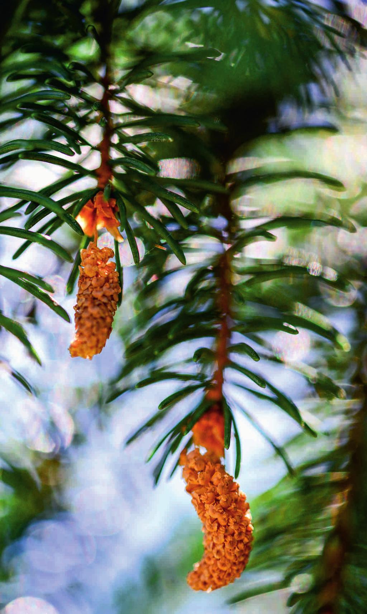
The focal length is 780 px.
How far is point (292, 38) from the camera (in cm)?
15.2
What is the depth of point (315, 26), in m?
0.150
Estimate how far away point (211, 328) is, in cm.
15.3
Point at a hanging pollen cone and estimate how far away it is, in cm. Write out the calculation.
Location: (216, 506)
Endpoints: (205, 412), (225, 585)
Size in pixels = √((225 - 205)² + (585 - 412)²) = 174 px
True size ≈ 3.1 cm
Depth = focal length · true size / size in pixels = 780 · 3.1 / 174 = 13.9 cm
